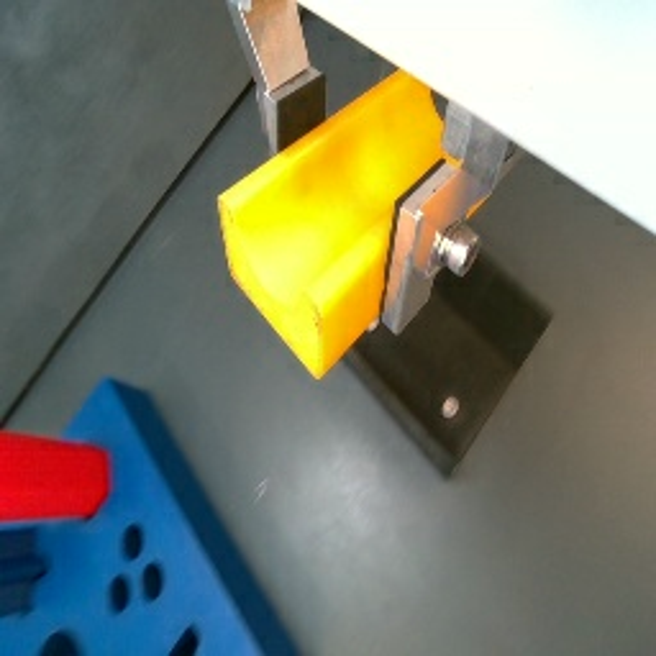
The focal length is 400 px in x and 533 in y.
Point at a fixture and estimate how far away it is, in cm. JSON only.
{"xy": [462, 383], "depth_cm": 29.0}
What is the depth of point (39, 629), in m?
0.287
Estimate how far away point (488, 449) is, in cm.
28.3
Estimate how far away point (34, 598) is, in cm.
29.3
